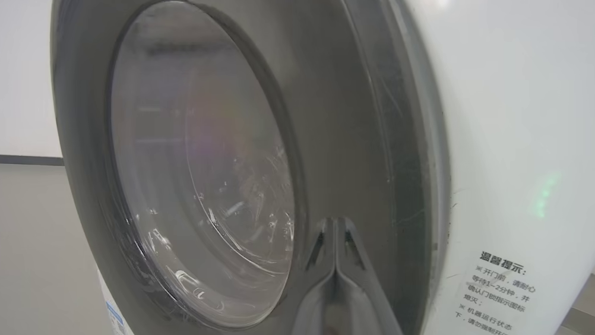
Using depth, how far is the surface at (139, 76) from the surface at (506, 157)?
approximately 321 millimeters

The surface at (187, 256) or the surface at (202, 334), which one's closer?
the surface at (202, 334)

delta depth the surface at (139, 76) vs the surface at (506, 157)?
approximately 180 millimeters

Does the surface at (193, 89) fall at a range of less than 100 millimeters from the camera?
no

How far is it from the surface at (187, 256) over to the surface at (193, 89)?
approximately 192 millimeters

Can you tell me whether the surface at (112, 37) or the surface at (38, 231) is closer to the camera?
the surface at (112, 37)

